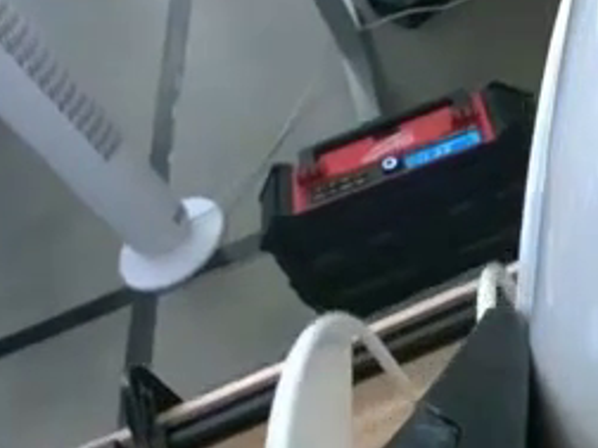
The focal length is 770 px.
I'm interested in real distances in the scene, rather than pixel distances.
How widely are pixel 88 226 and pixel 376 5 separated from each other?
1.056 meters

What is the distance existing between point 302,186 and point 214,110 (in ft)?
3.705

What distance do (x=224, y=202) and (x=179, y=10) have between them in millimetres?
1192

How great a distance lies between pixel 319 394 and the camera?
0.775ft

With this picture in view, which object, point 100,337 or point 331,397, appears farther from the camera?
point 100,337

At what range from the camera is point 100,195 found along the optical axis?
1900 millimetres

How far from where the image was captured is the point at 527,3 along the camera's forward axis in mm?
2099

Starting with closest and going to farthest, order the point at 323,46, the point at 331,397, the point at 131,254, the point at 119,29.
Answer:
the point at 331,397 → the point at 131,254 → the point at 323,46 → the point at 119,29

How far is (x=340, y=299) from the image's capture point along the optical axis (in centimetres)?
146.5

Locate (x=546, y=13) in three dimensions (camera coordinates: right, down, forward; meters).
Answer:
(0.680, -0.587, 2.028)

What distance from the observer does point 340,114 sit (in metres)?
2.135

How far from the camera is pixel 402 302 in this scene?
1468 millimetres

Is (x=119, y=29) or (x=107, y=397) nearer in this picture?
(x=107, y=397)

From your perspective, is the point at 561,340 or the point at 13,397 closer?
the point at 561,340

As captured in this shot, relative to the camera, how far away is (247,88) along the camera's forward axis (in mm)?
2449

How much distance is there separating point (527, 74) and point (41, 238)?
4.818 ft

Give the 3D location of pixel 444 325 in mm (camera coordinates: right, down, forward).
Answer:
(92, 64, 478)

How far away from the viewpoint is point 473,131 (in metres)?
1.267

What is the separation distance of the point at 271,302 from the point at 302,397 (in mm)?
1583

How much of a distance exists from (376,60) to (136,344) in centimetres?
101.4

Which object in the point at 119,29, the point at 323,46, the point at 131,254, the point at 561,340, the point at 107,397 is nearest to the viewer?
the point at 561,340

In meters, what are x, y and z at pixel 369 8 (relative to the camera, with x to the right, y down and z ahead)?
(0.220, -0.669, 2.381)

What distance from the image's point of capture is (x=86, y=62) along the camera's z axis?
3.067 meters
